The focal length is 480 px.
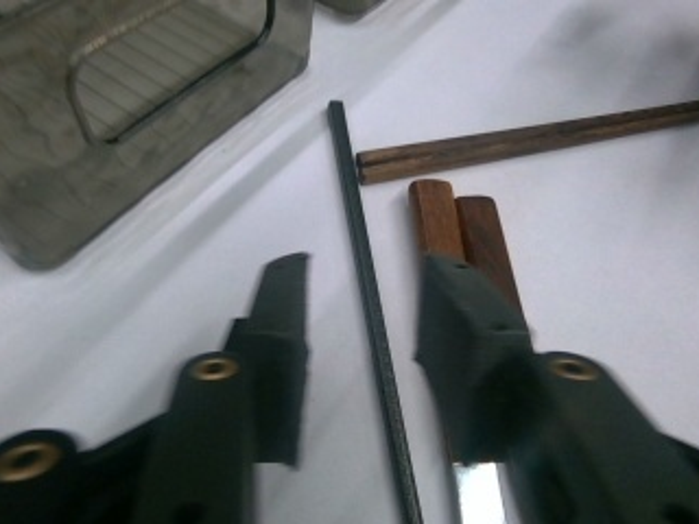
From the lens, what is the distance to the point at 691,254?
0.194 meters

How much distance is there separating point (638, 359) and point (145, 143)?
7.10 inches

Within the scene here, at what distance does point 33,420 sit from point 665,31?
1.177ft

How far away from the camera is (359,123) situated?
0.206 m

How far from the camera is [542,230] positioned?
18.9 centimetres

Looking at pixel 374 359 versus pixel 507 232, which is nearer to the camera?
pixel 374 359

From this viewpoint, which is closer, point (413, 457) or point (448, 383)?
point (448, 383)

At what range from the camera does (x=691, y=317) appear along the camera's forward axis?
17.8 centimetres

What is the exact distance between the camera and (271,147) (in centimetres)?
19.1

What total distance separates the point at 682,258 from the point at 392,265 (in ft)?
0.385

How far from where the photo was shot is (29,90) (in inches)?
4.23

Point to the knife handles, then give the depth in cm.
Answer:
(453,223), 16.9 cm

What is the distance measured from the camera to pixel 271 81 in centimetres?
20.0

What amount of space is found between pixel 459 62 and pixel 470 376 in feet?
0.662

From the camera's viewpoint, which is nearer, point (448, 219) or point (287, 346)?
point (287, 346)

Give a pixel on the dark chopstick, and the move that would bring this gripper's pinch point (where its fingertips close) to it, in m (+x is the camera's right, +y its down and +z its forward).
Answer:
(361, 271), offset (0.001, -0.004, 0.051)

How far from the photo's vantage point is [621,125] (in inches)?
8.87

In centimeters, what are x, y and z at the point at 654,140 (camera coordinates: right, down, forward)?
(14.2, -5.7, 22.9)

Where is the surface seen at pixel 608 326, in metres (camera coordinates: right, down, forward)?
(0.090, 0.022, 0.171)
